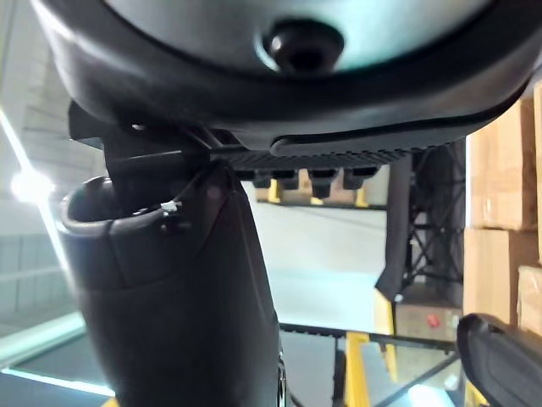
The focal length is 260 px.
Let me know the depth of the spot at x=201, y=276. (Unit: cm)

6.1 cm

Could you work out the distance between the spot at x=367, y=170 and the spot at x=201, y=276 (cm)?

7.8 cm

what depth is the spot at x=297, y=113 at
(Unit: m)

0.062 m

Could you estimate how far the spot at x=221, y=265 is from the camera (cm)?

6.6 cm

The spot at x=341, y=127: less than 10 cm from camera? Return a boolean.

true

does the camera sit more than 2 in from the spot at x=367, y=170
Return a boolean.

true

